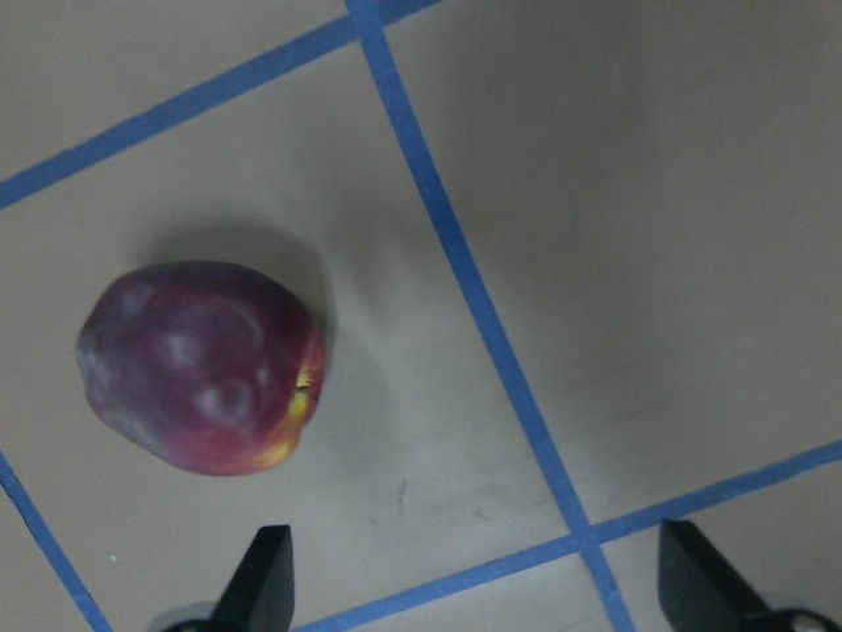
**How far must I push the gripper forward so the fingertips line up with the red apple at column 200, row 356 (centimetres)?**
Roughly 6.2 cm

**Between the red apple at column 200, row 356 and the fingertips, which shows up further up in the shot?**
The red apple at column 200, row 356

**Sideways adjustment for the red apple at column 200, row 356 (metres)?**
0.093 m to the left

